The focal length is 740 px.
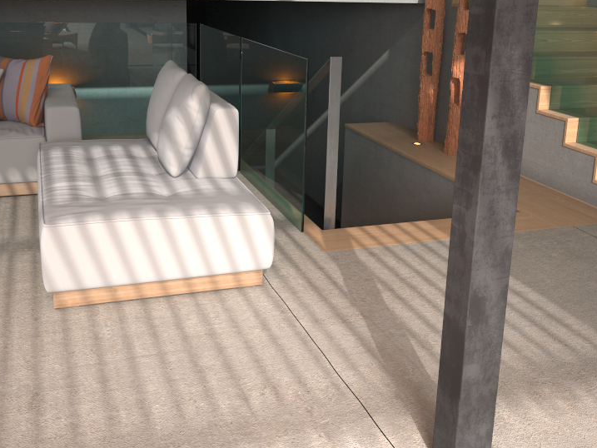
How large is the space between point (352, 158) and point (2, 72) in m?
3.46

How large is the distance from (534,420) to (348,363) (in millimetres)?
685

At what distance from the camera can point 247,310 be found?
323 centimetres

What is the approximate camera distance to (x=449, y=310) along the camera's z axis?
213cm

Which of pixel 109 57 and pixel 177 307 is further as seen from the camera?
pixel 109 57

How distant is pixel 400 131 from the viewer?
6960 mm

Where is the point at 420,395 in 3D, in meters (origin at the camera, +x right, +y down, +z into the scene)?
(0.43, 0.60, 2.63)

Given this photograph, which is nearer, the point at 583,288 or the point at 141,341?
the point at 141,341

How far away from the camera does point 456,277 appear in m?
2.07

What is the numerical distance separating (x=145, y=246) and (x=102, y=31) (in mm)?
3528

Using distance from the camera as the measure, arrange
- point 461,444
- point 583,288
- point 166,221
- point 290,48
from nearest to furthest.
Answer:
point 461,444 < point 166,221 < point 583,288 < point 290,48

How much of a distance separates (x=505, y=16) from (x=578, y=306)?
6.44 ft

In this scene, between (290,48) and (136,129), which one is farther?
(290,48)

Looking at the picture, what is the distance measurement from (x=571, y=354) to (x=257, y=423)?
1.31 metres

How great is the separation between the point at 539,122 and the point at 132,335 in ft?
11.5

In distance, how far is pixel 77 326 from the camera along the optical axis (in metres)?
3.04

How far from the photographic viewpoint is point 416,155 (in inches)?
238

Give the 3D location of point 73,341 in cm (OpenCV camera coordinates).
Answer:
(-88, 46, 292)

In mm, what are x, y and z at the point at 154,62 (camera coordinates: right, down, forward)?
(-1252, -1405, 6299)

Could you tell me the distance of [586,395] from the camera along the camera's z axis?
8.73 ft

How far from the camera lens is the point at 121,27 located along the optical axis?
6115 mm

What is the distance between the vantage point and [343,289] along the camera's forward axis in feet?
11.4

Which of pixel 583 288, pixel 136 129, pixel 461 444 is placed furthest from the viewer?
pixel 136 129
